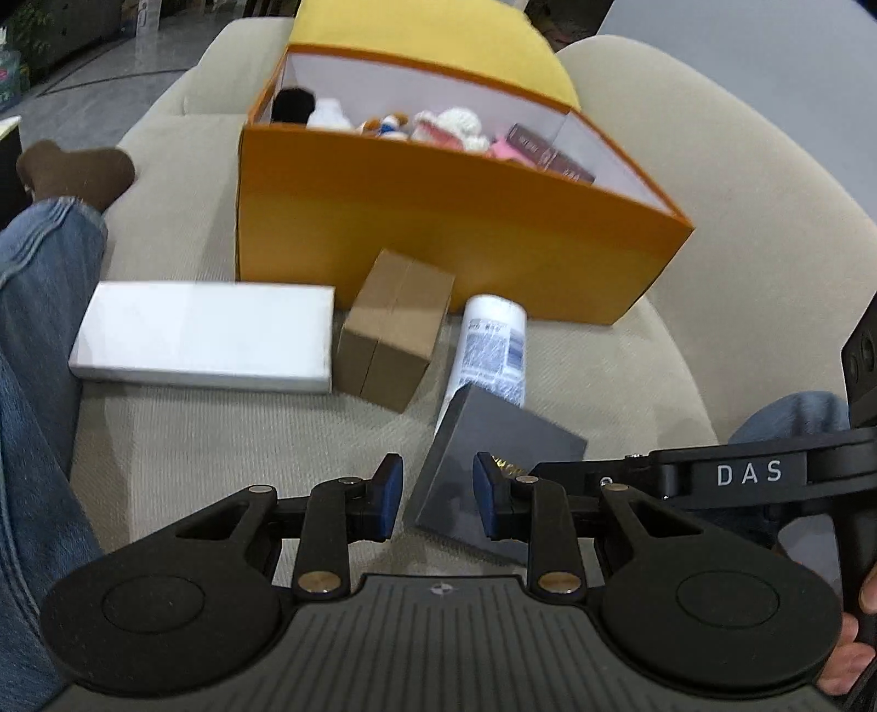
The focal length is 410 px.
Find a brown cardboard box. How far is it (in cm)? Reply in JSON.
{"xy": [392, 329], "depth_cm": 17.8}
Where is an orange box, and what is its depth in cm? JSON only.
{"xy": [439, 229], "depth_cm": 20.1}
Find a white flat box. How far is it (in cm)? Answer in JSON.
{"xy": [203, 337], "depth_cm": 17.8}
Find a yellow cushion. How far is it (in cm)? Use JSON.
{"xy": [427, 44], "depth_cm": 37.0}
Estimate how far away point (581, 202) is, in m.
0.204
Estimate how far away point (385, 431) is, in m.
0.215
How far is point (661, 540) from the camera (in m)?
0.066
